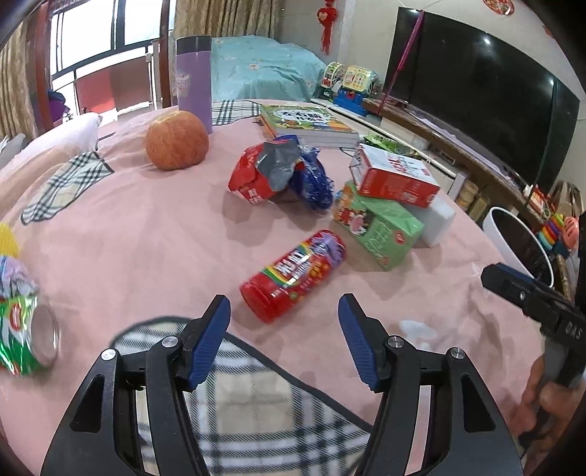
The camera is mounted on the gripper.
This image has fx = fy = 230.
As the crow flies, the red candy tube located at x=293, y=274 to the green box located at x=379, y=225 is 9.2cm.
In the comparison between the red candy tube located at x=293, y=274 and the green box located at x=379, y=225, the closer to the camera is the red candy tube.
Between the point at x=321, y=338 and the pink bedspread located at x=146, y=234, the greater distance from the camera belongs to the pink bedspread located at x=146, y=234.
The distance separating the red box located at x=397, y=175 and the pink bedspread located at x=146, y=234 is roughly 24.1cm.
